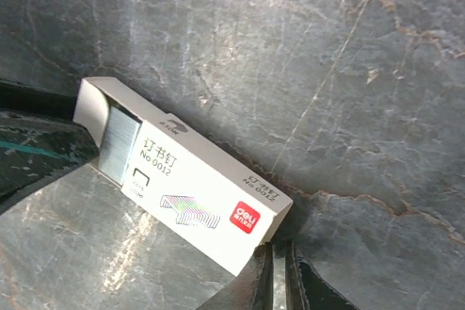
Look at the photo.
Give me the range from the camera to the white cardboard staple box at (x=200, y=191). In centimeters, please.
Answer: The white cardboard staple box at (x=200, y=191) appears at a camera distance of 13.5 cm.
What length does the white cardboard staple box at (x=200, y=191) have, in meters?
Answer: The real-world length of the white cardboard staple box at (x=200, y=191) comes to approximately 0.080 m.
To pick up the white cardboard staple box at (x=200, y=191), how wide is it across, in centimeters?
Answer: In reality, the white cardboard staple box at (x=200, y=191) is 3.3 cm wide.
